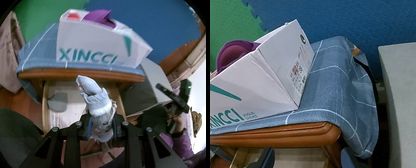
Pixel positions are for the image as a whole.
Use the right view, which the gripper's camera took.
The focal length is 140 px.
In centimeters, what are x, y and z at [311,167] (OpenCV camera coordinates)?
(-0.3, 23.5, 35.8)

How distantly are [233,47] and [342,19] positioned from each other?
0.366 metres

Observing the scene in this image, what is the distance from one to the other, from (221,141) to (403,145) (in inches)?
14.28

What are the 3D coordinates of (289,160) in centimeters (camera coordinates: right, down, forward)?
(-7.5, 24.0, 40.6)

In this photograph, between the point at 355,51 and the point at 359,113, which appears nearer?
the point at 359,113

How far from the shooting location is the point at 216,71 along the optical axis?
393mm

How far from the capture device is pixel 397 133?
0.157 meters

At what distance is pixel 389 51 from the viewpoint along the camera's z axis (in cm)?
32.6

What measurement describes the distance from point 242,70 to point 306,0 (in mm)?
396

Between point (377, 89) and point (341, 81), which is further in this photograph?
point (377, 89)

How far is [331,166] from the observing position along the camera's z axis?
283 mm

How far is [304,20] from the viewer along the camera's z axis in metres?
0.511

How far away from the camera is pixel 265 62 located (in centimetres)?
18.4

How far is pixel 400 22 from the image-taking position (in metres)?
0.402

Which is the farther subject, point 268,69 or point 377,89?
point 377,89

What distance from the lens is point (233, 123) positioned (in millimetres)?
274

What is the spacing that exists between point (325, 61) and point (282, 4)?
0.328 metres
